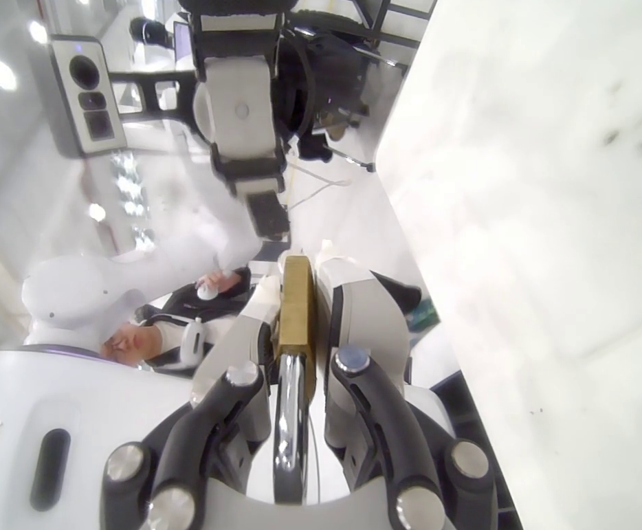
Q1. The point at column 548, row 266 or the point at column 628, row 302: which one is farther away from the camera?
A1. The farther one is the point at column 548, row 266.

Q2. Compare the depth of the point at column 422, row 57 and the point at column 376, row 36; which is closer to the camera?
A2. The point at column 422, row 57, I think.

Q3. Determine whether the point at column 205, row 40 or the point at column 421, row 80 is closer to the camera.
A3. the point at column 205, row 40

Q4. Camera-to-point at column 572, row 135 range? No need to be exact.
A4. 250 mm or so.

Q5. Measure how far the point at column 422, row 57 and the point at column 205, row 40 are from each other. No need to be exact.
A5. My estimate is 378 mm.

